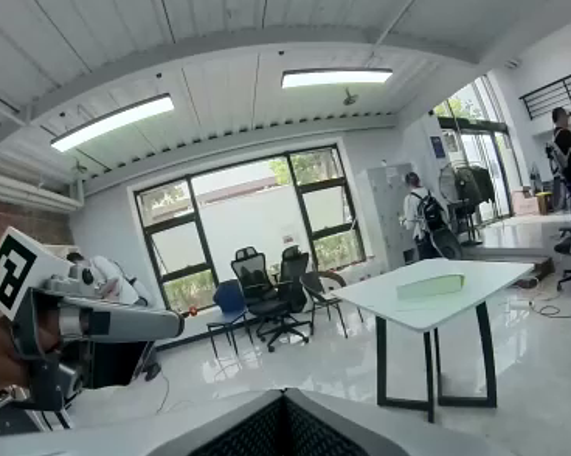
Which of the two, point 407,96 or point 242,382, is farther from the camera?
point 407,96

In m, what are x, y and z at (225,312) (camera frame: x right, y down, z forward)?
(-0.762, 1.048, 2.776)

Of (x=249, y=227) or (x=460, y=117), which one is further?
(x=460, y=117)

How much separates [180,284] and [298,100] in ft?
10.740

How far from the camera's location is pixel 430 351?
2.420 feet

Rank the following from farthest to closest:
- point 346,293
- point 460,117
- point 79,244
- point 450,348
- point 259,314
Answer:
point 460,117
point 79,244
point 259,314
point 450,348
point 346,293

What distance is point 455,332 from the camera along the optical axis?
1601 millimetres

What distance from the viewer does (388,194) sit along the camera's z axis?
11.663ft

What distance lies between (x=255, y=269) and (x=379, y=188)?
2.257 m

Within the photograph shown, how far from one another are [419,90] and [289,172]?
2537 millimetres

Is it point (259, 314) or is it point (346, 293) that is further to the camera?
point (259, 314)

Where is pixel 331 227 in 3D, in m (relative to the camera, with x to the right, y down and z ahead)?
(0.801, -0.024, 4.117)

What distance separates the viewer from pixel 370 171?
3.556m

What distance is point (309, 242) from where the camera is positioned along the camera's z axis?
4001mm

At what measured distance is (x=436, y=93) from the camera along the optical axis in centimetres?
314.9

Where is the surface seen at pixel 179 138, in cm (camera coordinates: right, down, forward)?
(-148.8, -130.4, 319.5)

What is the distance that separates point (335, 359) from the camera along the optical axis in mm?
1812

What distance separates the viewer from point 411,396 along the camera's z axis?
1.081m

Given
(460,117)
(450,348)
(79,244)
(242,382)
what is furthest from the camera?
(460,117)

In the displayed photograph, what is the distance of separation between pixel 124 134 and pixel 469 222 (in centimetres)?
597.9

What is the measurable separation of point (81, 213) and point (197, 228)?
6.497 feet

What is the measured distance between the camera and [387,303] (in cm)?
82.7

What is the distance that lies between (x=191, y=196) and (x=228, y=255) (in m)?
1.134
